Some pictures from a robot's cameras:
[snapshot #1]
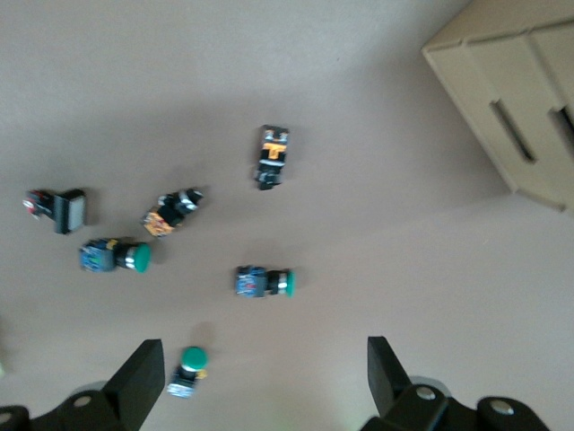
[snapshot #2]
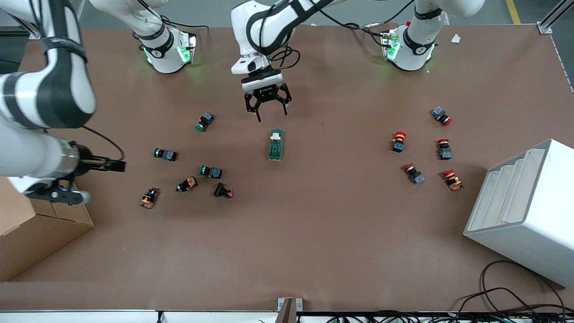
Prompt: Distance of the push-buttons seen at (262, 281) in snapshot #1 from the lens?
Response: 47.3 centimetres

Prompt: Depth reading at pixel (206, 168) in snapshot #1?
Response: 43.8 centimetres

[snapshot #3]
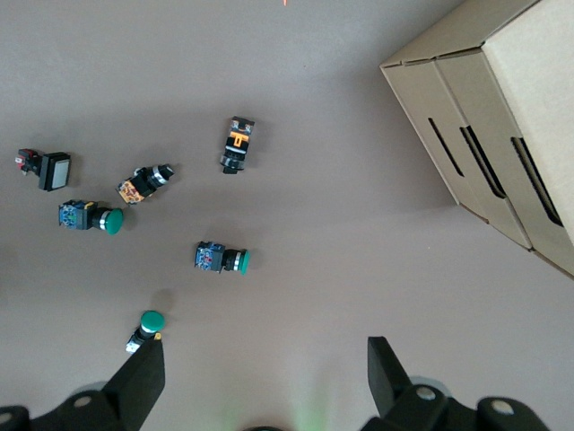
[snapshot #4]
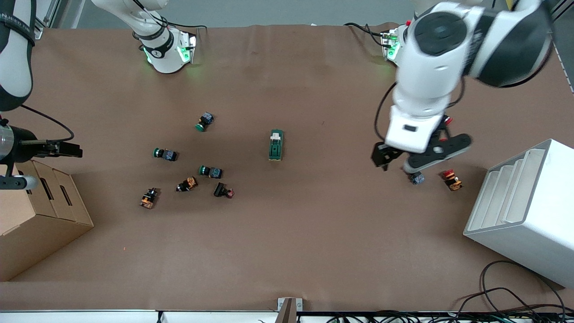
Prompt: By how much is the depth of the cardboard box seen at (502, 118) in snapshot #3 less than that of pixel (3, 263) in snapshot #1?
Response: 19.9 centimetres

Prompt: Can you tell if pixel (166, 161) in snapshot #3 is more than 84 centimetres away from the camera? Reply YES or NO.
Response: NO

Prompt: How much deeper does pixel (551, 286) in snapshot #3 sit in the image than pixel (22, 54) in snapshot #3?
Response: 15.3 centimetres

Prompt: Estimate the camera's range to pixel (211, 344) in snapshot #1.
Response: 53.6 centimetres

